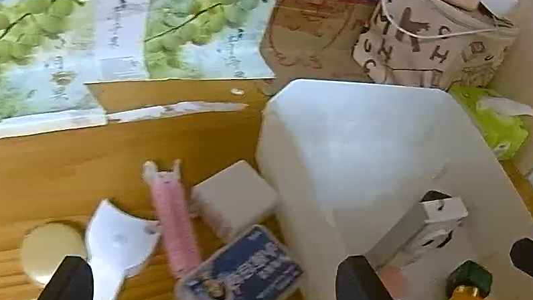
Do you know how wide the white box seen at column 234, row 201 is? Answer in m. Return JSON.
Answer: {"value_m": 0.062}
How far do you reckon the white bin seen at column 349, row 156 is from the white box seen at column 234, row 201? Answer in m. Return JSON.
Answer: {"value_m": 0.173}
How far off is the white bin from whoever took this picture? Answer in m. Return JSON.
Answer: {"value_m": 0.438}
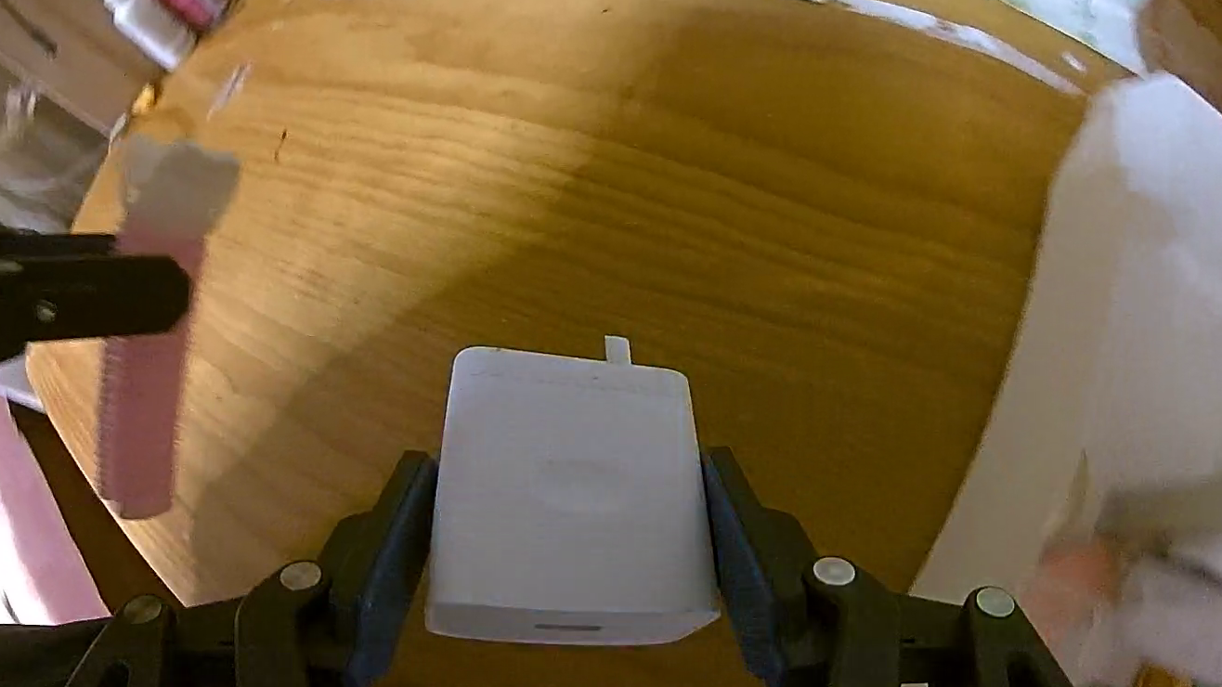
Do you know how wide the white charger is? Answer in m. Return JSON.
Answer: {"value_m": 0.049}
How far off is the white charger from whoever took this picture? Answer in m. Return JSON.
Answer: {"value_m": 0.096}
